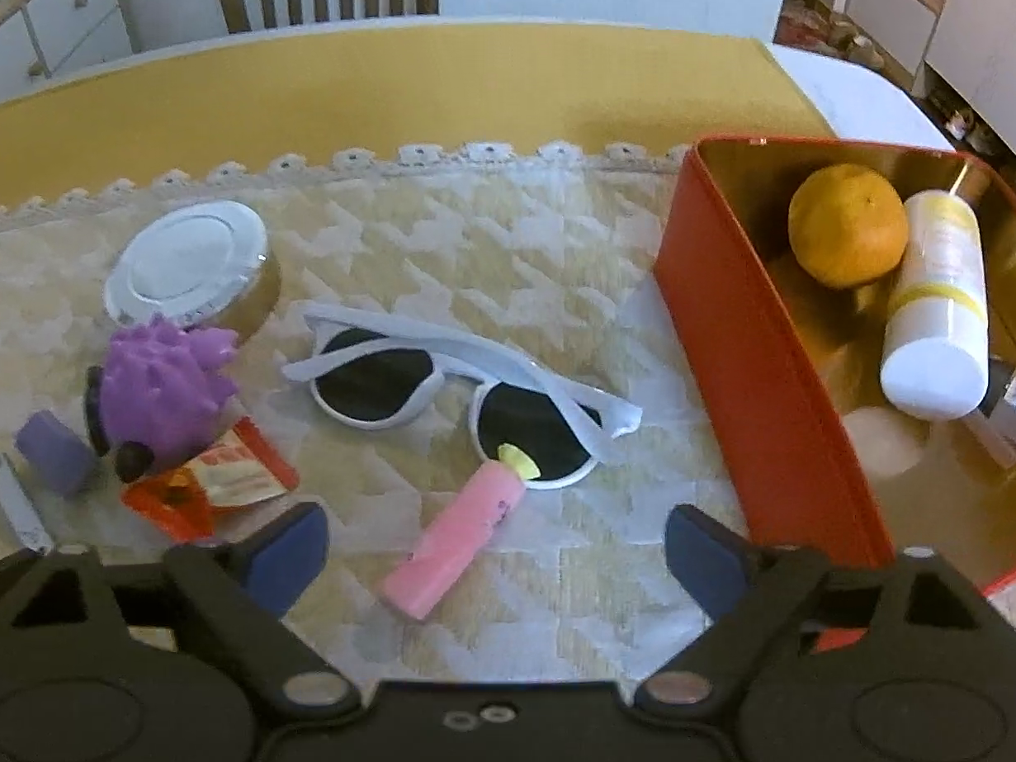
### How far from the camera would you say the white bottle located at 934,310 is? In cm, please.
18.2

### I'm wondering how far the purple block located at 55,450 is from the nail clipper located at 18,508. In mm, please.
29

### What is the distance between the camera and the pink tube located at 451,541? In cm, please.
17.4

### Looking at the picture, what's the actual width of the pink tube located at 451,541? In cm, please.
1.7

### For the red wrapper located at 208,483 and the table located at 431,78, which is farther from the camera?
table

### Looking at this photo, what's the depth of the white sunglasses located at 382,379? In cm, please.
21.3

